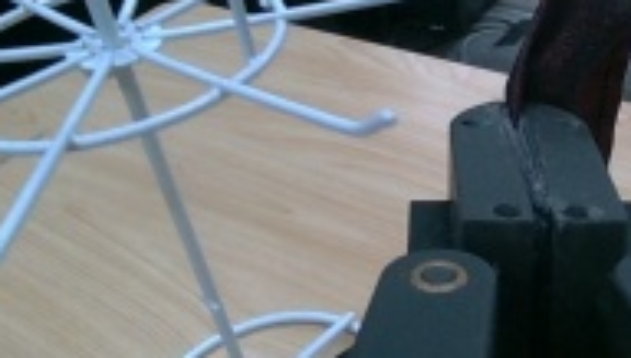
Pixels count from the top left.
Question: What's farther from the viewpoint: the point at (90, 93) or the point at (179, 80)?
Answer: the point at (179, 80)

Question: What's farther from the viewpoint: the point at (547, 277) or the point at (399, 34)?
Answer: the point at (399, 34)

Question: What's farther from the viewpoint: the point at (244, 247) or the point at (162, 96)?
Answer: the point at (162, 96)

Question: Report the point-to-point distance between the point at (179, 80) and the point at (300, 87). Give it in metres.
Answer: 0.104 m

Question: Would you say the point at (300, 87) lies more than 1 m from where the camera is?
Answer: nope

